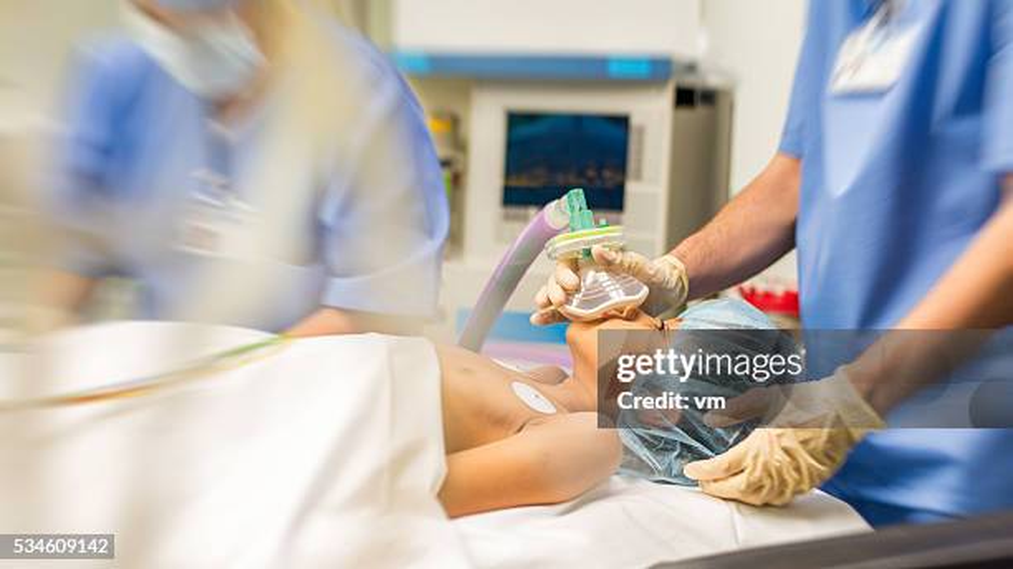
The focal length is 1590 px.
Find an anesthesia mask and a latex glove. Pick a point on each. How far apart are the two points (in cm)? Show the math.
Anesthesia mask: at (590, 273), depth ≈ 156.0 cm
Latex glove: at (787, 440), depth ≈ 149.0 cm
Difference in the image plane ≈ 24.0 cm
Depth difference = 156.0 − 149.0 = 7.0 cm
Distance = √(difference in the image plane² + depth difference²) = √(24.0² + 7.0²) = 25.0 cm
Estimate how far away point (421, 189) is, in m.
1.435
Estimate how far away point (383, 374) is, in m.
1.384
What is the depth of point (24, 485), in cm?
129.3
